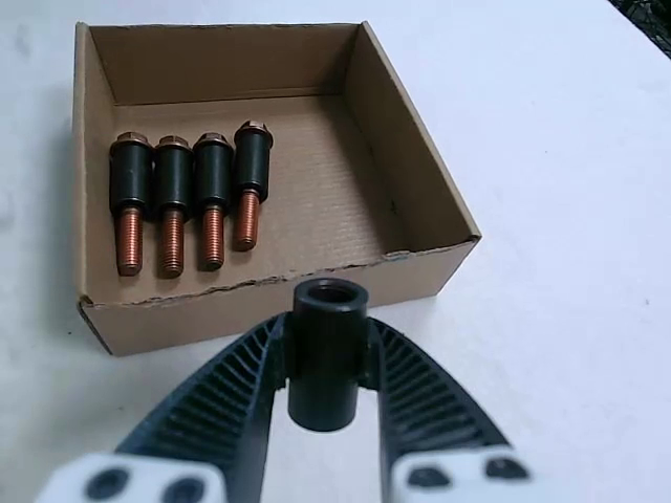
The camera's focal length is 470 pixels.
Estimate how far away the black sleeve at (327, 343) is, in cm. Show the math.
Actual size: about 4.2 cm
Edge pixels: (323, 432), (331, 279)
Size in the image = sqrt((331 - 323)^2 + (432 - 279)^2) = 153 px
Depth = focal length * actual size / size in the image = 470 * 4.2 / 153 = 12.9 cm
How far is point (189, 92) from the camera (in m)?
0.268
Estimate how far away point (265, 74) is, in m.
0.272
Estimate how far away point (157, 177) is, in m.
0.225
